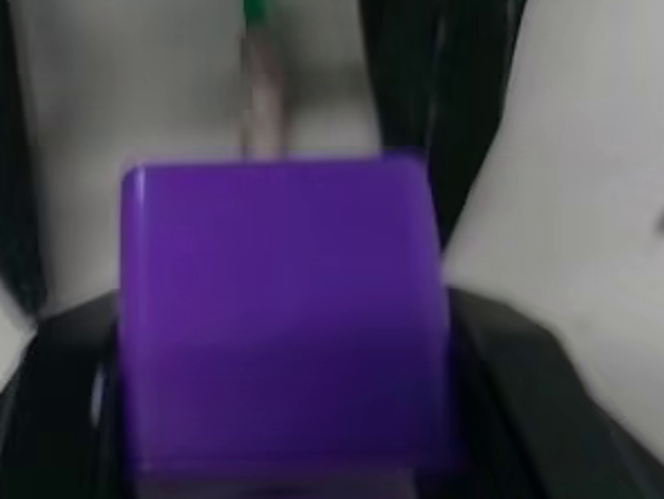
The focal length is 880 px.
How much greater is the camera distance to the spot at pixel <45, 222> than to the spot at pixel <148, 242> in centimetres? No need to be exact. 3 centimetres behind.
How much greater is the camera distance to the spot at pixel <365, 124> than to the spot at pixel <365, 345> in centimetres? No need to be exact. 4 centimetres behind.
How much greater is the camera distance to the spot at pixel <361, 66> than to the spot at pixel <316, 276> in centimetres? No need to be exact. 4 centimetres behind.
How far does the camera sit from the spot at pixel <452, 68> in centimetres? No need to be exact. 9 centimetres from the camera.
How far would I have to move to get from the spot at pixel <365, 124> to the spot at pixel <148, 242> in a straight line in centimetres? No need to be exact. approx 4 centimetres
